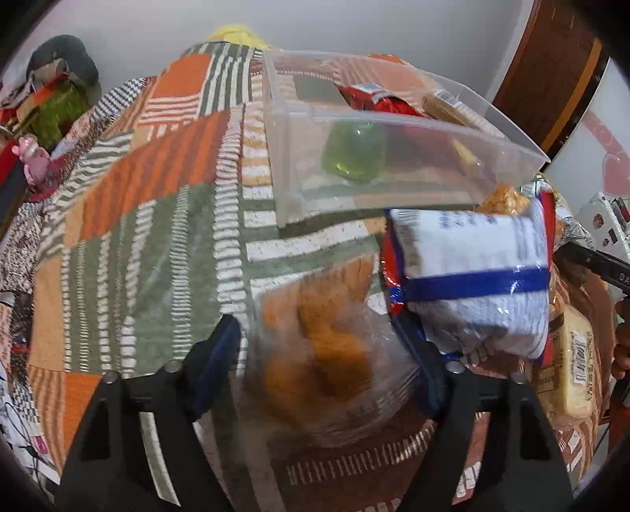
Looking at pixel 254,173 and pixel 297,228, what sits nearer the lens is pixel 297,228.
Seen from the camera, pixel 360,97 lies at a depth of 16.7 cm.
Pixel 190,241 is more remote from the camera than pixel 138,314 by 2.6 cm.
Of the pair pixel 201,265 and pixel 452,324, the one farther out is pixel 201,265.
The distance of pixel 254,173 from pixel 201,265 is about 8.5 cm.
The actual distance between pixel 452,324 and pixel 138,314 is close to 16.7 cm.
